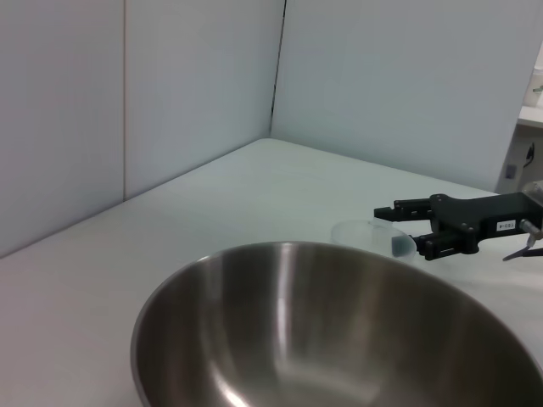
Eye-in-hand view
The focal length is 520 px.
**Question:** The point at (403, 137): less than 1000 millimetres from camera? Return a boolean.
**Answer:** true

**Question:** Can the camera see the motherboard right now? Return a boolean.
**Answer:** false

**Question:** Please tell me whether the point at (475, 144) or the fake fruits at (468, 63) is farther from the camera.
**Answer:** can't see any fake fruits

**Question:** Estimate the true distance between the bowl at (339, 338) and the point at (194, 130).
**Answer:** 429 millimetres

